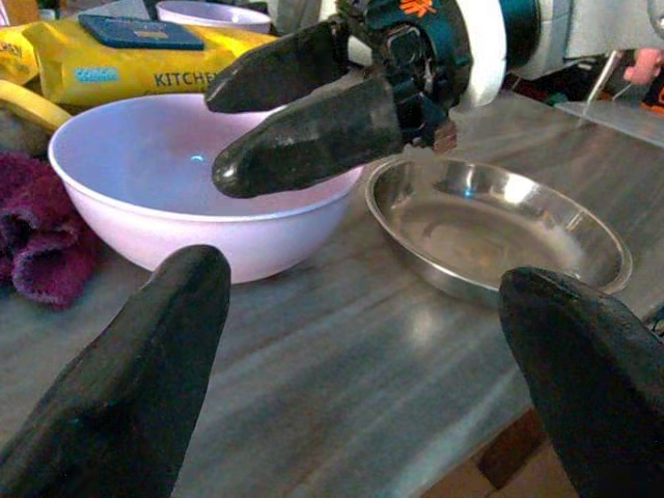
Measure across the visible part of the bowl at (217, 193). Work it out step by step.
Physical span ≈ 12.6 cm
Edge pixels: (49, 147), (336, 226)
Span in pixels = √((336 − 49)² + (226 − 147)²) = 298 px
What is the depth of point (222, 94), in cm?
20.4
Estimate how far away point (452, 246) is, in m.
0.27
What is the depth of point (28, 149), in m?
0.26
